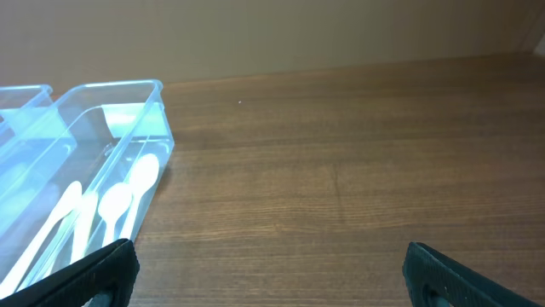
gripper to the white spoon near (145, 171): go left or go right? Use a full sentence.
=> With respect to the fingers, the white spoon near (145, 171) is located on the left.
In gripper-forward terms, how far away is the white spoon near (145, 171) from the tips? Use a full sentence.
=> To be level with the white spoon near (145, 171), the gripper must still advance 24.2 cm.
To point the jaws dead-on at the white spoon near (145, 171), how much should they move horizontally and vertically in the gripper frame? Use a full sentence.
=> The alignment correction needed for the white spoon near (145, 171) in the tool frame is 16.4 cm to the left and 10.0 cm down.
